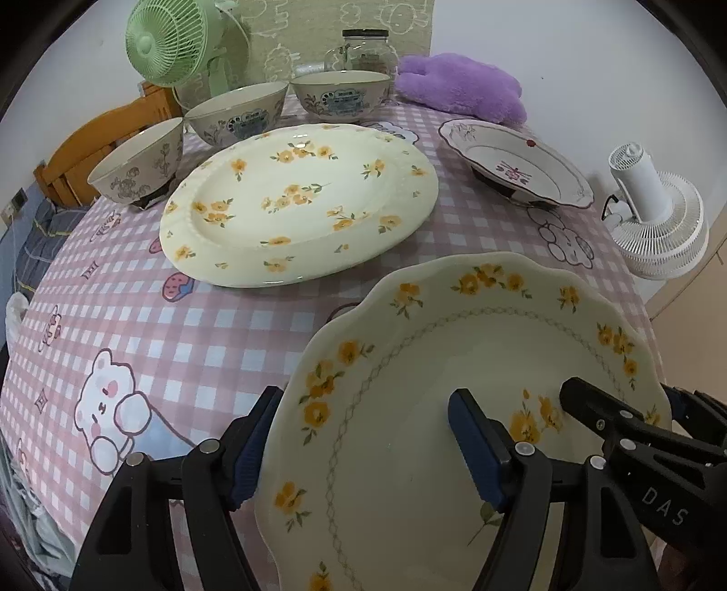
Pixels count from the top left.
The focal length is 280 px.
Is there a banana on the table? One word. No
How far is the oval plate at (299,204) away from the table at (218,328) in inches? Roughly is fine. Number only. 4
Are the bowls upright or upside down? The bowls are upright.
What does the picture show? A black gripper is at a large floral plate over a table with a checkered cloth, where more plates, bowls, a glass jar and a purple plush sit.
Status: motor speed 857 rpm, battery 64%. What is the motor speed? 857 rpm
